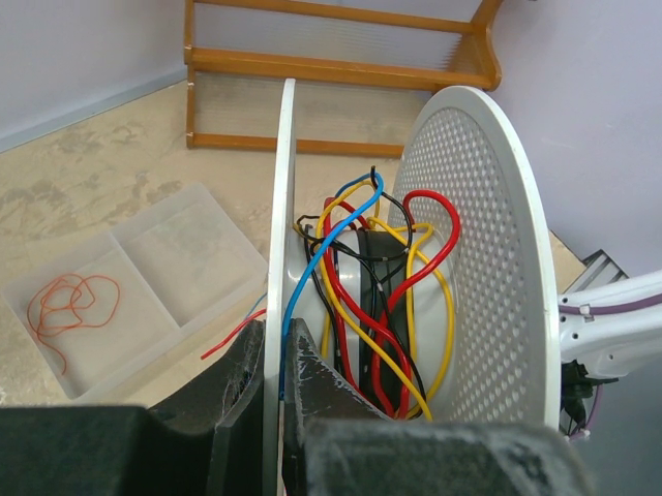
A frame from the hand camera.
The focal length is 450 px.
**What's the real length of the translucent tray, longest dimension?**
30.9 centimetres

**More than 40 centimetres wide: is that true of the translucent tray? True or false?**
false

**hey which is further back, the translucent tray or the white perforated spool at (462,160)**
the translucent tray

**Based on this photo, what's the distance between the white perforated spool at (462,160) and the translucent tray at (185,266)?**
54.6 centimetres

